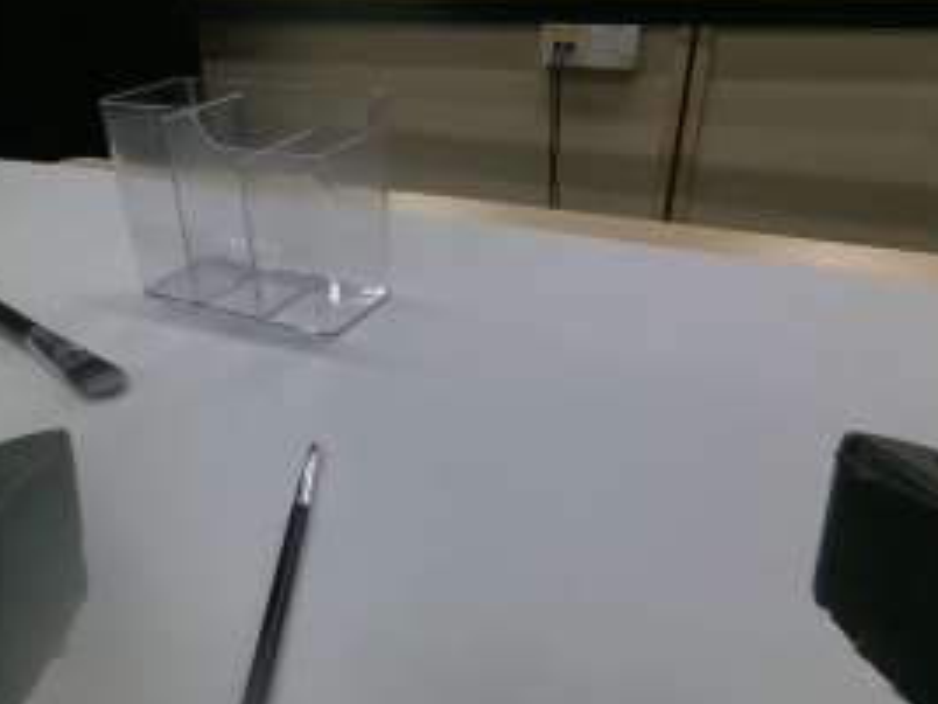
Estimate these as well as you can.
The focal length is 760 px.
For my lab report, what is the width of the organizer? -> 13.2 centimetres
